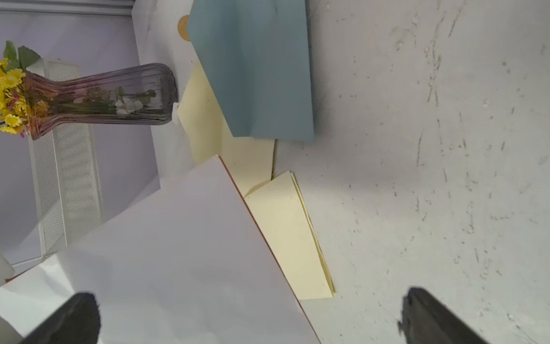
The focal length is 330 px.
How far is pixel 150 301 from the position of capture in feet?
0.510

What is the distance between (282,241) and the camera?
346 mm

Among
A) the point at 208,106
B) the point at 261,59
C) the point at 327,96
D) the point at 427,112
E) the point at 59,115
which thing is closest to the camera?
the point at 427,112

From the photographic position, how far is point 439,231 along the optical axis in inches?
8.30

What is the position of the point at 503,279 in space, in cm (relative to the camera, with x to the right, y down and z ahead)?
(11.7, 5.0, 19.0)

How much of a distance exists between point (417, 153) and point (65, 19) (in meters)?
0.763

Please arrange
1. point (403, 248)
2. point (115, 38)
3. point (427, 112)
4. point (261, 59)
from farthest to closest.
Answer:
point (115, 38) → point (261, 59) → point (403, 248) → point (427, 112)

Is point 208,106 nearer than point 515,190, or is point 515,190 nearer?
point 515,190

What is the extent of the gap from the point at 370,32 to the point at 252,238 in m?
0.149

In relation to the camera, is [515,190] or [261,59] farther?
[261,59]

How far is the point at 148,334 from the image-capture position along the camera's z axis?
157mm

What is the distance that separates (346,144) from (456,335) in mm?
180

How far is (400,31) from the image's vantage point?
0.199m

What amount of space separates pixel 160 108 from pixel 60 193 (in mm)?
207

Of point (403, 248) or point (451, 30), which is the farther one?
point (403, 248)

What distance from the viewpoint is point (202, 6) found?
0.308 metres

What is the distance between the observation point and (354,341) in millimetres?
293

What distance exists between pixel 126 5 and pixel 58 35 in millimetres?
161

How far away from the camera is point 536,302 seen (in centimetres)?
18.0

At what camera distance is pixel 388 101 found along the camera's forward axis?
0.217 meters

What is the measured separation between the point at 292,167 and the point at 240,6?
0.167m

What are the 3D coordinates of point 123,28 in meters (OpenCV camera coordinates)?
(-0.363, -0.320, 0.710)

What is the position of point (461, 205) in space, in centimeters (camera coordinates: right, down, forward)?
(10.3, 1.5, 19.7)
